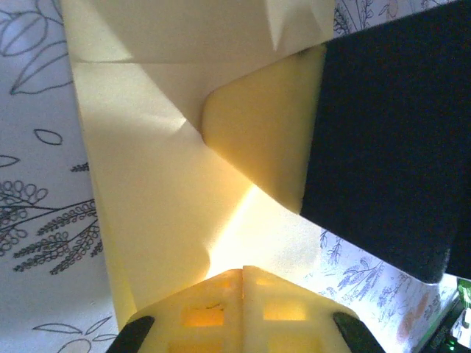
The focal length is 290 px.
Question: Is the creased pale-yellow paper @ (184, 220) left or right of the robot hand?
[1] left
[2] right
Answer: 1

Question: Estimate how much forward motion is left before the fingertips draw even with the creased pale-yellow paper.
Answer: 6mm

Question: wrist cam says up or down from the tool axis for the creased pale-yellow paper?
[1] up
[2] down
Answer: 1

